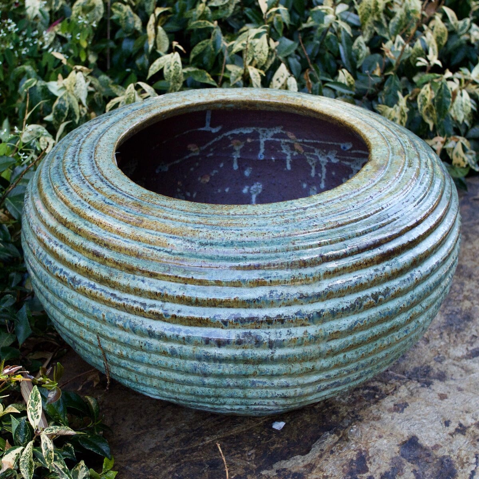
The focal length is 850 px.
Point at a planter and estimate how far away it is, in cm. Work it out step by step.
Location: (240, 256)
Opposite edges: (25, 242), (458, 246)
Size in pixels = sqrt((458 - 25)^2 + (246 - 242)^2) = 433 px
Real size ≈ 50.8 cm
Distance = focal length * real size / size in pixels = 850 * 50.8 / 433 = 99.7 cm
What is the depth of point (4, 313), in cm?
124.7
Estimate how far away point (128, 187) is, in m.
1.038
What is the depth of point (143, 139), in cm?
128.7
